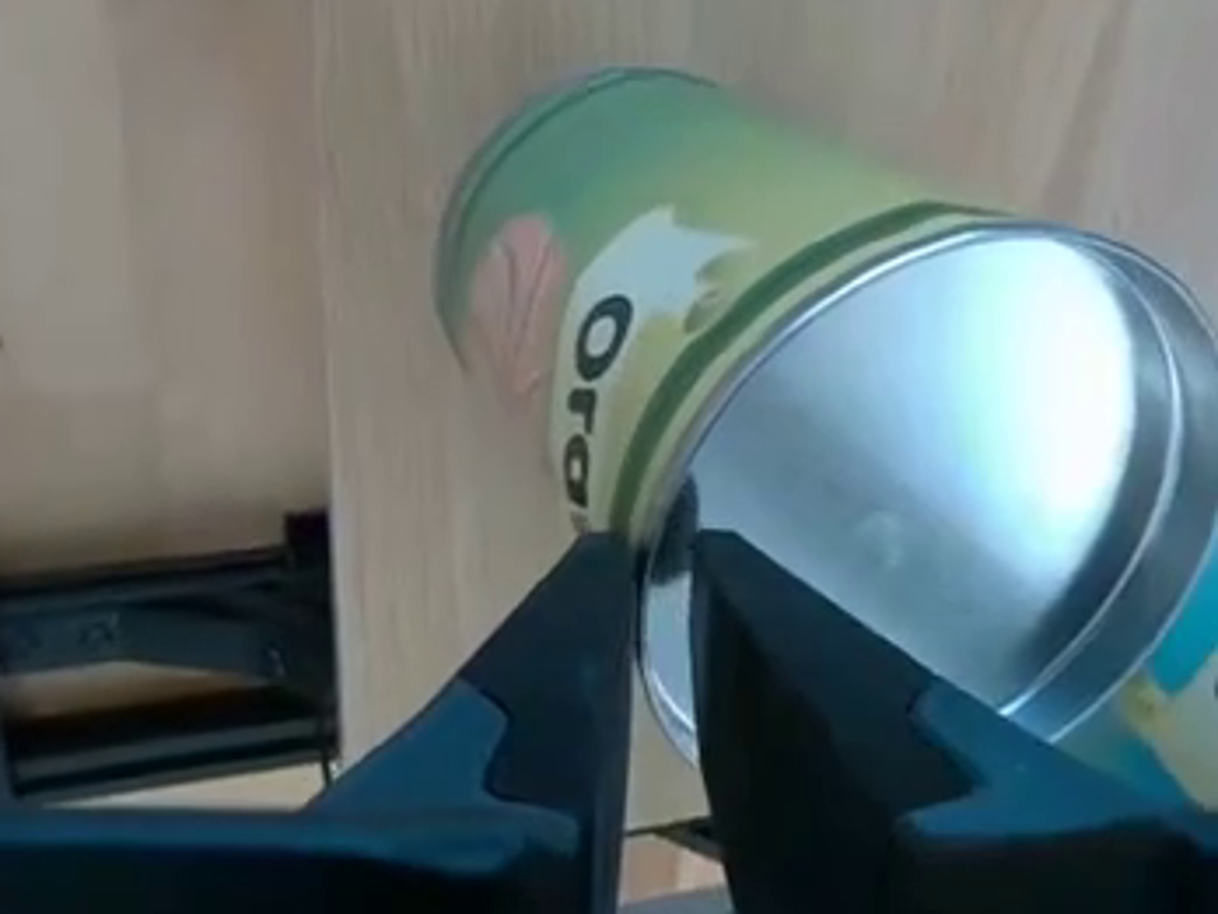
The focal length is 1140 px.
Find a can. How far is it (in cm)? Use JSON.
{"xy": [869, 372], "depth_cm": 13.1}
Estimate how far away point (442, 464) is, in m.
0.204
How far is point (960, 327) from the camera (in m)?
0.130
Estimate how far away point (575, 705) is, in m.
0.069
